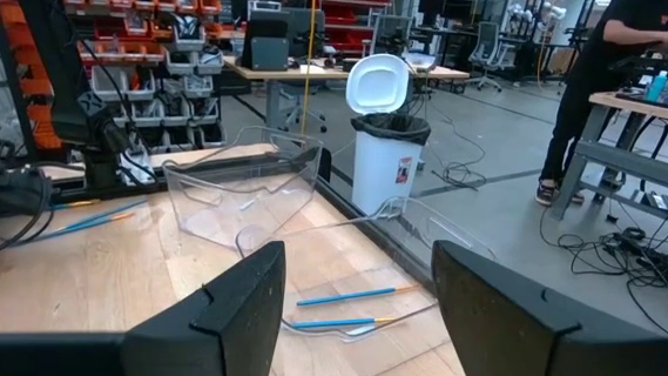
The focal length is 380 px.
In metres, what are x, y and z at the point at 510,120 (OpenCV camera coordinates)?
(2.222, -0.853, 4.863)

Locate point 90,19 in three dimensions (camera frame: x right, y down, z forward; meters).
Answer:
(-1.256, -0.870, 1.903)

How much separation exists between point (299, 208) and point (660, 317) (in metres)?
1.99

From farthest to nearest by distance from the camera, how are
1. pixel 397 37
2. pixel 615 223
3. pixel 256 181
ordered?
1. pixel 397 37
2. pixel 615 223
3. pixel 256 181

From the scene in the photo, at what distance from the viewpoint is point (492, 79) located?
6032 millimetres

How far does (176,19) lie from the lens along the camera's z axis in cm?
201.8

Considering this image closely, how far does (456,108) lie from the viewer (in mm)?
5195

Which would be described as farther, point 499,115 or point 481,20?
point 481,20

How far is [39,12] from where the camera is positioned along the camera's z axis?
481mm

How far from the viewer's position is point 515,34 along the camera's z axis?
554.3 cm

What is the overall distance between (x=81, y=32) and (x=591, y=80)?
2.92m

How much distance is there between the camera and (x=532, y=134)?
440.6 centimetres

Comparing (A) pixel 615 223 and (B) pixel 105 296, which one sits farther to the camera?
(A) pixel 615 223

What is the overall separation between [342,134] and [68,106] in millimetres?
3151

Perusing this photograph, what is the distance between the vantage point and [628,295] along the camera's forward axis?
6.236 feet

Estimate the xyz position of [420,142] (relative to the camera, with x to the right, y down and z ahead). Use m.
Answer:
(0.503, -0.263, 2.231)

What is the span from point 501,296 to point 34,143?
2982 millimetres

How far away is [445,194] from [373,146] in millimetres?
895

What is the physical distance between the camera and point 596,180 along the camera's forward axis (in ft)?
8.47

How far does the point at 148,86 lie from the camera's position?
2087 mm

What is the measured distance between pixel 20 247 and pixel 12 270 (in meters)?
0.06

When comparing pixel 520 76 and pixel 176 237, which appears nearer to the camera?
pixel 176 237

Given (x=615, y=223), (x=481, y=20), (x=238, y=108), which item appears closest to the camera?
(x=615, y=223)
